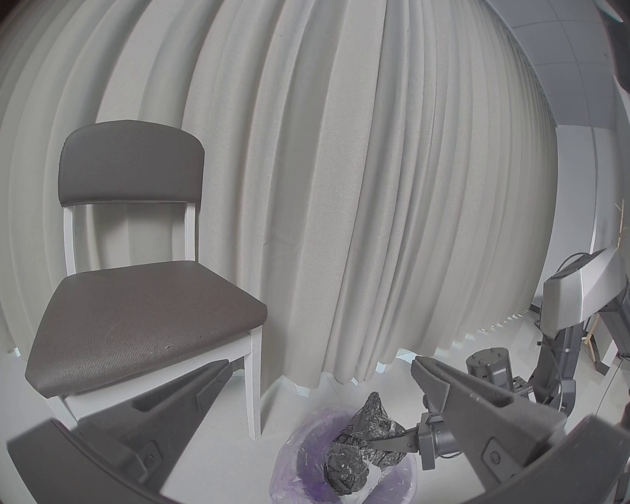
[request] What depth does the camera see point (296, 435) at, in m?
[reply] 0.281 metres.
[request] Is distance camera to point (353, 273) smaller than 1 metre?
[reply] Yes.
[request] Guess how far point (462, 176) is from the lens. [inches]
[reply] 27.7 inches.
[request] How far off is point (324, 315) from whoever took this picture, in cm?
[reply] 55.6 centimetres.
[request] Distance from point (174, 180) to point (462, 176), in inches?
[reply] 41.6 inches.
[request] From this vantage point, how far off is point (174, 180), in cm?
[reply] 43.9 centimetres.
